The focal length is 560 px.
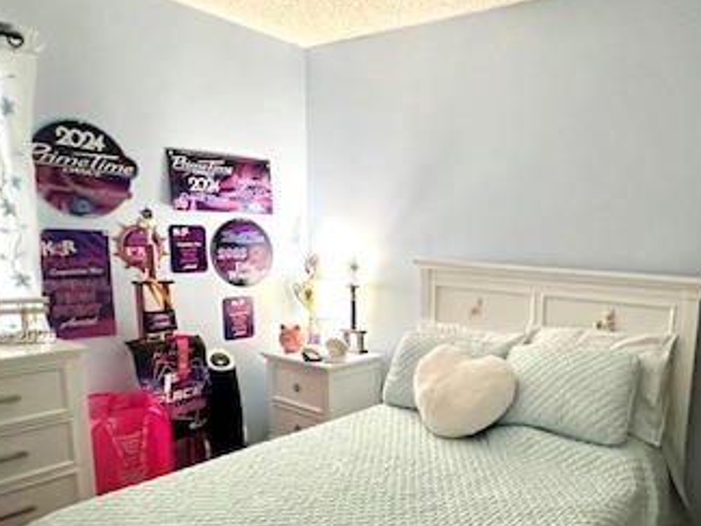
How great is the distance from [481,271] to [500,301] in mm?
171

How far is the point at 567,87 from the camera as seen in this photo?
93.1 inches

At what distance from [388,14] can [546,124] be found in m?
0.96

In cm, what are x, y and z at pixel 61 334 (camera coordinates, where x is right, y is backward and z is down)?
(-120, -275, 34)

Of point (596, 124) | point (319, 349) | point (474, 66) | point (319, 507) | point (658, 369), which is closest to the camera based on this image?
point (319, 507)

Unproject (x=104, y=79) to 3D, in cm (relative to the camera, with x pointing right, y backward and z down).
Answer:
(-101, -290, -77)

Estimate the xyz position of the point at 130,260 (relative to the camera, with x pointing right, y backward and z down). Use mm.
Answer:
(-969, -2935, 18)

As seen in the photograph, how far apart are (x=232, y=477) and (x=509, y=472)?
2.78ft

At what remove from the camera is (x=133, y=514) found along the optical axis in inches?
61.4

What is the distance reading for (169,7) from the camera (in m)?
3.07

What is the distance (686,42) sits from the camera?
2.03 m

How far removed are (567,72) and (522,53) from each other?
0.82 ft

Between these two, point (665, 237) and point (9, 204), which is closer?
point (665, 237)

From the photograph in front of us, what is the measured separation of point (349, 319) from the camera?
3.33 metres

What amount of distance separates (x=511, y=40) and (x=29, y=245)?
221 cm

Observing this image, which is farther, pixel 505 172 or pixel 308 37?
pixel 308 37

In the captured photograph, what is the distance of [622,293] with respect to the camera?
2.12 meters

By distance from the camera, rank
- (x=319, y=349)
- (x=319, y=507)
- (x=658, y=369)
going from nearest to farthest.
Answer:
(x=319, y=507) < (x=658, y=369) < (x=319, y=349)

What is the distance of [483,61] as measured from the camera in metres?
2.67

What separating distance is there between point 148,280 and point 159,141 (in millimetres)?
660

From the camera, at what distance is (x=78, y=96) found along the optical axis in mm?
2826

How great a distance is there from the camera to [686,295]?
1932mm

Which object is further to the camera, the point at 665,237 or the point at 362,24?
the point at 362,24
